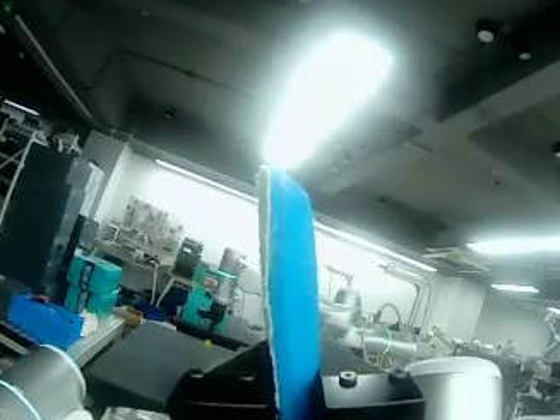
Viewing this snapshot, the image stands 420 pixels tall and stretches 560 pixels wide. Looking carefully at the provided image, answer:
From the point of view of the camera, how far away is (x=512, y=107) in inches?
66.73

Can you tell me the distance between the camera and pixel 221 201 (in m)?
4.675

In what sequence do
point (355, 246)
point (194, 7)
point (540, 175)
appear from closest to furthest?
point (194, 7)
point (540, 175)
point (355, 246)

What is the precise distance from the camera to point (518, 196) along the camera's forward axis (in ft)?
9.245

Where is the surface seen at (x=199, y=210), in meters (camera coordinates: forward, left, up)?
(4.608, 1.039, -0.003)

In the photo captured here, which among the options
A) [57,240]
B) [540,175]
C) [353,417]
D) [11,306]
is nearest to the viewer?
[353,417]

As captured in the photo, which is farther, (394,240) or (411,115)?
(394,240)

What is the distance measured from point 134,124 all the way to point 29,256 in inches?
122.65

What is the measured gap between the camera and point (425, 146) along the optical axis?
2.704m

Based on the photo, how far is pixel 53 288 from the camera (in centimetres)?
154.2

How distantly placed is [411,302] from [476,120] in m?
3.281

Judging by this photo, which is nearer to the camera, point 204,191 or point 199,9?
point 199,9

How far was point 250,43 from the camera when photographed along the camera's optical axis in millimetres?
2306

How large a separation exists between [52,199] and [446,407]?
1.837m

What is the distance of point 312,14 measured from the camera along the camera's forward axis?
1.919 meters

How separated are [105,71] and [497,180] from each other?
12.987 ft

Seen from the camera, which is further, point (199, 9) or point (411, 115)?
point (411, 115)

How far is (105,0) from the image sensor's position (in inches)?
88.13

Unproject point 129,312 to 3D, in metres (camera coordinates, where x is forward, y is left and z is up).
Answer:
(2.098, 0.960, -0.654)

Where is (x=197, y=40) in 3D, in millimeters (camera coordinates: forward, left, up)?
(2455, 628, 1262)

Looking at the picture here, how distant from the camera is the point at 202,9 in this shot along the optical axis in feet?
6.950

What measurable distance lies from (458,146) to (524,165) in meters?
0.625

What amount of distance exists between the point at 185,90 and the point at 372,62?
6.816 feet
